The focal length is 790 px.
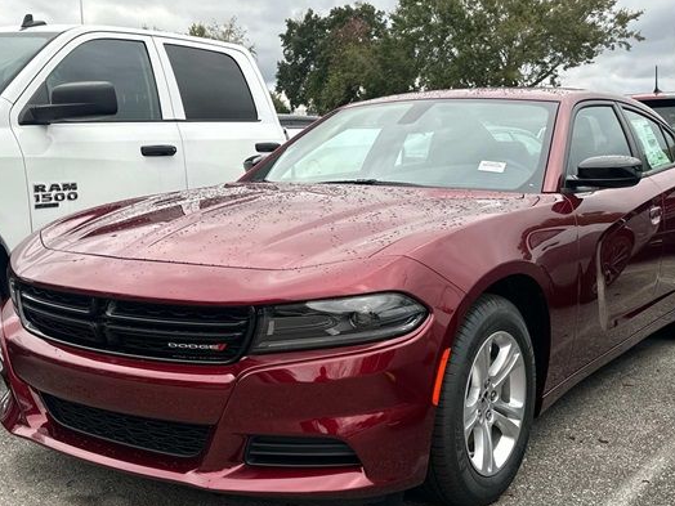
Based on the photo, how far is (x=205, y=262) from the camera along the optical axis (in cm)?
248

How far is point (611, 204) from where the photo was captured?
11.8ft

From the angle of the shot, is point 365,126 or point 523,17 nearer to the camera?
point 365,126

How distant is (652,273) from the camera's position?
13.0ft

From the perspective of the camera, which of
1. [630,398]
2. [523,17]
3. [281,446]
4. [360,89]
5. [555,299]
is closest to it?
[281,446]

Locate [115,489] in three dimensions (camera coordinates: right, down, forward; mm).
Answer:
(-815, 870, 2913)

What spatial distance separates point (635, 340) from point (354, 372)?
7.49 ft

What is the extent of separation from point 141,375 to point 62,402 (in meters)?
0.48

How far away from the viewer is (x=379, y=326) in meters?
2.34

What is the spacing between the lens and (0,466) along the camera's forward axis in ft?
10.3

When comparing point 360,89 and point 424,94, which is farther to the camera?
point 360,89

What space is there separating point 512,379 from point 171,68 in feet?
10.6

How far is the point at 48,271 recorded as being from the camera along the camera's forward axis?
2711 mm

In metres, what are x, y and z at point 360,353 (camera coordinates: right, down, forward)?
(0.07, 0.29, 2.29)

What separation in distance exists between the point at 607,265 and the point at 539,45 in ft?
127

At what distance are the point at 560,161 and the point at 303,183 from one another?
46.0 inches

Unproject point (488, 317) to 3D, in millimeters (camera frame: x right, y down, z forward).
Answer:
(509, 216, 2636)

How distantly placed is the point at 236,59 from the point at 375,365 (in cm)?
393

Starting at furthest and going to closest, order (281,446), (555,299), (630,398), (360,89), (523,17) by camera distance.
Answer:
(360,89) → (523,17) → (630,398) → (555,299) → (281,446)

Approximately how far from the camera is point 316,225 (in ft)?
9.01

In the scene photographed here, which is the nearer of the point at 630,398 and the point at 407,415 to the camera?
the point at 407,415

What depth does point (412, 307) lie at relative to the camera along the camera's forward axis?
2.38m

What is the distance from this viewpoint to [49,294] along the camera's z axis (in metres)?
2.69
